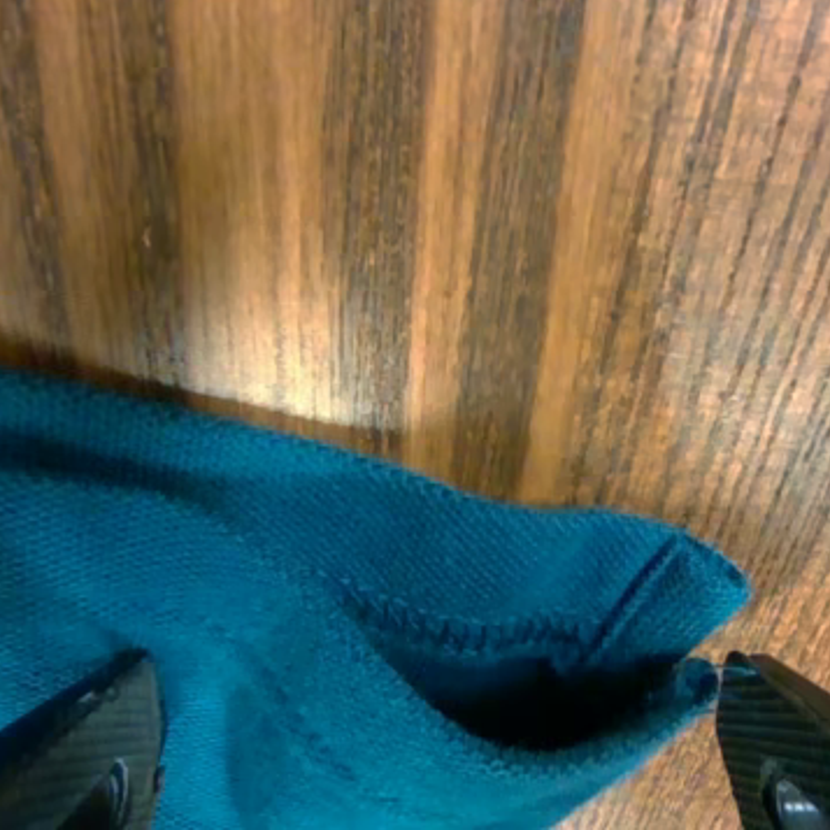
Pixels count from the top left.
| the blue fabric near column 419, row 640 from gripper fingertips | 0.8 centimeters |
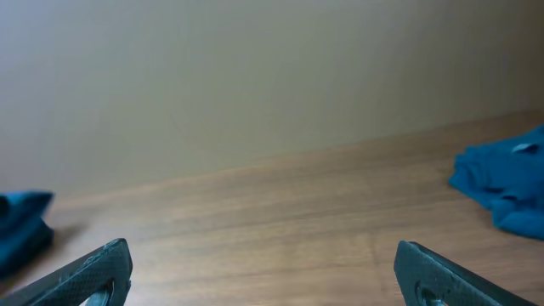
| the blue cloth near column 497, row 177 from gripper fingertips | 40.5 centimeters |
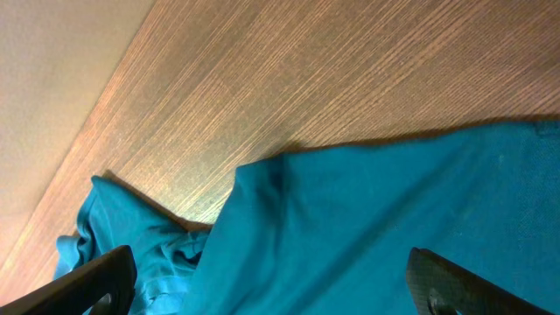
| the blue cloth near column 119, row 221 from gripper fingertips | 35.9 centimeters |
